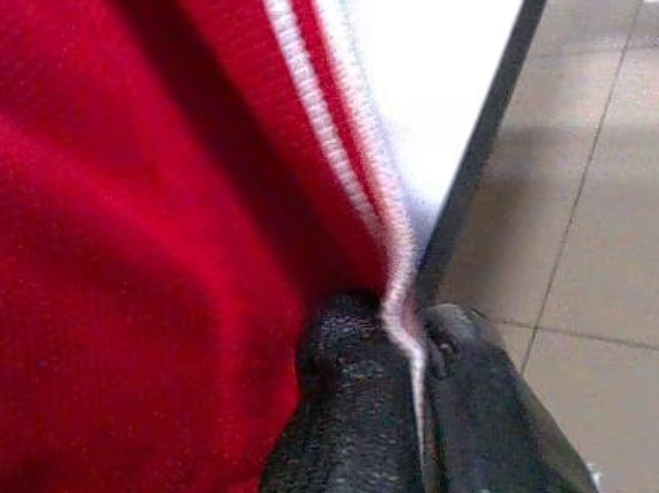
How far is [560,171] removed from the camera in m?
0.901

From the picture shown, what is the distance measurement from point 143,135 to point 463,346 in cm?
5.2

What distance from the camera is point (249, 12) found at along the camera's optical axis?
72 millimetres

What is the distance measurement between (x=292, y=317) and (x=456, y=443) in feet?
0.124

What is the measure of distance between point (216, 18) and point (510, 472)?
0.056m

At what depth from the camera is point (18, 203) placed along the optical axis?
0.078m

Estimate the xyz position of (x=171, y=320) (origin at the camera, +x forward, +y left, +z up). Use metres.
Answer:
(0.094, 0.022, -0.011)

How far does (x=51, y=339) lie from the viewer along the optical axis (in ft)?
0.264

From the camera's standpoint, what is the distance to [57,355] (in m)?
0.081

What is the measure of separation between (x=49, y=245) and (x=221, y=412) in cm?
3.4

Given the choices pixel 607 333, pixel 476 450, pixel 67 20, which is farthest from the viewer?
pixel 607 333

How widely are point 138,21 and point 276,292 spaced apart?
1.57 inches

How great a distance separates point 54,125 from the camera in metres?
0.085

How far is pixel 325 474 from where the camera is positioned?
6.0 cm

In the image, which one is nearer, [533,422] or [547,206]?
[533,422]

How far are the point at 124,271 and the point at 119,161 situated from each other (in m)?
0.015

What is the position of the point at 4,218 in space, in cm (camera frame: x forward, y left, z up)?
(7.7, 3.7, 0.3)

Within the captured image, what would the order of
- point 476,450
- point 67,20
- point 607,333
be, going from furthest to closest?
point 607,333
point 67,20
point 476,450

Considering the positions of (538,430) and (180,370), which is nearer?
(538,430)

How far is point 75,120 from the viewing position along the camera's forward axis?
8.7cm

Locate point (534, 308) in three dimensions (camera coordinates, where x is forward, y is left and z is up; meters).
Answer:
(0.860, -0.271, -0.083)

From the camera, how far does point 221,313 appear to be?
97 millimetres

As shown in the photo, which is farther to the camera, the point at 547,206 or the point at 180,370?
the point at 547,206
